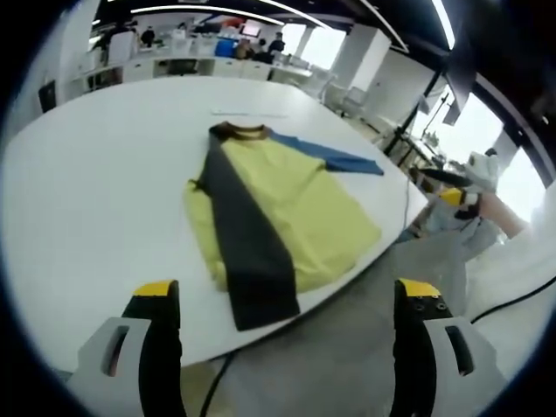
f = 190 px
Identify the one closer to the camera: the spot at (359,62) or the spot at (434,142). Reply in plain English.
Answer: In the depth comparison of the spot at (359,62) and the spot at (434,142), the closer one is the spot at (434,142).
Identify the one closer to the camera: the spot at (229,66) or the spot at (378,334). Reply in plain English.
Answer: In the depth comparison of the spot at (229,66) and the spot at (378,334), the closer one is the spot at (378,334).
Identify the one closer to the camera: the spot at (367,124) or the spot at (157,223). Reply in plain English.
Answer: In the depth comparison of the spot at (367,124) and the spot at (157,223), the closer one is the spot at (157,223).
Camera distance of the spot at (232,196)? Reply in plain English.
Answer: The estimated depth of the spot at (232,196) from the camera is 1.0ft.
